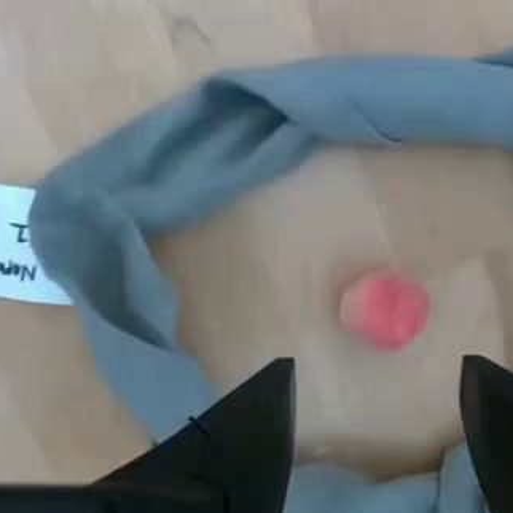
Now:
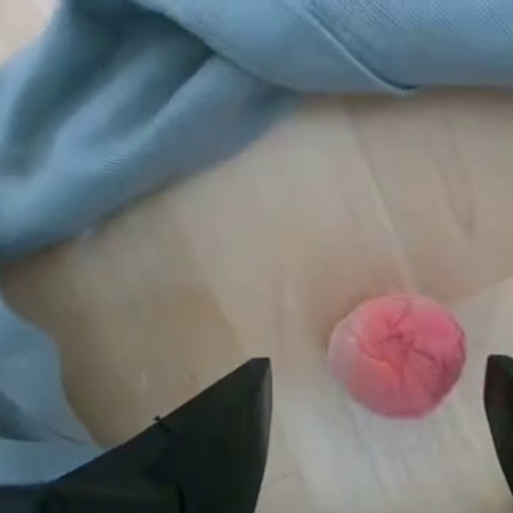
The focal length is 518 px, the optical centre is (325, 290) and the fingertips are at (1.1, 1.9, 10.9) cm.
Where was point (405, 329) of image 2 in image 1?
[392, 296]
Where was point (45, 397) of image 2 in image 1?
[173, 327]
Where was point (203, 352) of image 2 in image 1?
[258, 304]
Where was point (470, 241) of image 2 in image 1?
[434, 239]
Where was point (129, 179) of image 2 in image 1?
[228, 193]
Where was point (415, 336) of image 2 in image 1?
[397, 301]
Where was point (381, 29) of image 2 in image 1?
[386, 107]
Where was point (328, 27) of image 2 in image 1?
[356, 106]
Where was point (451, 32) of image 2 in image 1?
[430, 110]
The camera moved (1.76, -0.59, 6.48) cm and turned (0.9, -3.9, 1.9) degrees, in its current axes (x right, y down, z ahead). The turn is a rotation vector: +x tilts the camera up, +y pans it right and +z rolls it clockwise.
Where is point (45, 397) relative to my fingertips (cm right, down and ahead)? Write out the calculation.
In image 1: (173, 327)
Lens distortion: small
Corrected for the turn = (173, 327) rotated by (-0.9, 3.9, -1.9) degrees = (212, 339)
Disparity in x = 212 - 45 = 167 px
Pixels from centre = 212 - 325 = -113 px
Depth = (focal length × move right - pixels from centre × move ahead) / disparity = (518 × 1.76 - (-113) × 6.48) / 167 = (911.68 - (-732.24)) / 167 = 1643.92 / 167 = 9.8 cm
Right of the camera = (x - centre x) × depth / focal length = (45 - 325) × 9.8 / 518 = -5.3 cm
Down from the camera = (y - centre y) × depth / focal length = (397 - 290) × 9.8 / 518 = 2.0 cm
Offset = (right, down, depth) - fingertips = (-5.3, 2.0, 9.8) - (1.1, 1.9, 10.9) = (-6.4, 0.1, -1.1) cm
Is that point where the fingertips would close? no
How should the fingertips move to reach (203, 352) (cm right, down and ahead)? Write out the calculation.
In image 1: (258, 304)
Lens distortion: small
Corrected for the turn = (258, 304) rotated by (-0.9, 3.9, -1.9) degrees = (294, 314)
Disparity in x = 294 - 203 = 91 px
Pixels from centre = 294 - 325 = -31 px
Depth = (focal length × move right - pixels from centre × move ahead) / disparity = (518 × 1.76 - (-31) × 6.48) / 91 = (911.68 - (-200.88)) / 91 = 1112.56 / 91 = 12.2 cm
Right of the camera = (x - centre x) × depth / focal length = (203 - 325) × 12.2 / 518 = -2.9 cm
Down from the camera = (y - centre y) × depth / focal length = (352 - 290) × 12.2 / 518 = 1.5 cm
Offset = (right, down, depth) - fingertips = (-2.9, 1.5, 12.2) - (1.1, 1.9, 10.9) = (-4.0, -0.4, 1.3) cm
Is that point where the fingertips would close? maybe
